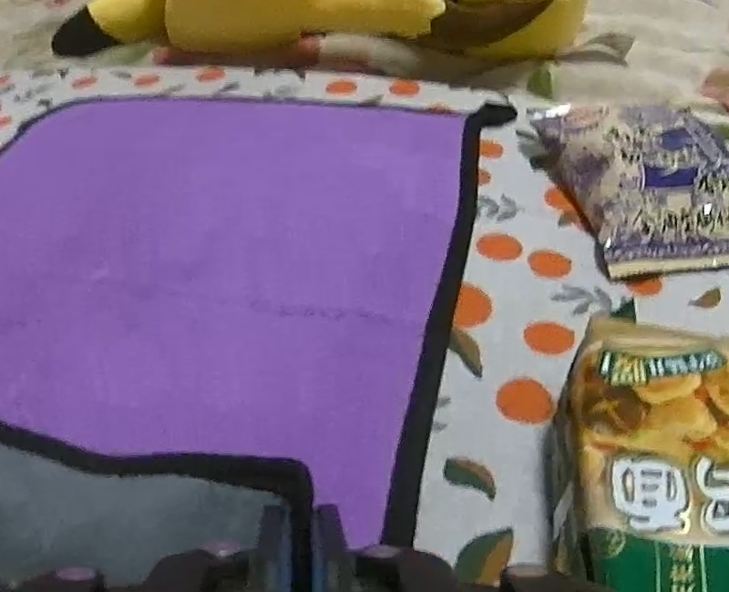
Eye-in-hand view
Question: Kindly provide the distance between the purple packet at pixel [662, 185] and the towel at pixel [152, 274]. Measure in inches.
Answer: approximately 9.6 in

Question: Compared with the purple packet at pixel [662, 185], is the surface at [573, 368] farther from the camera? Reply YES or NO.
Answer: NO

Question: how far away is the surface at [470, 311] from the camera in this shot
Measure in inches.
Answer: approximately 10.8 in

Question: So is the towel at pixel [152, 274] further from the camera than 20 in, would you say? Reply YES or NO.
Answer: NO

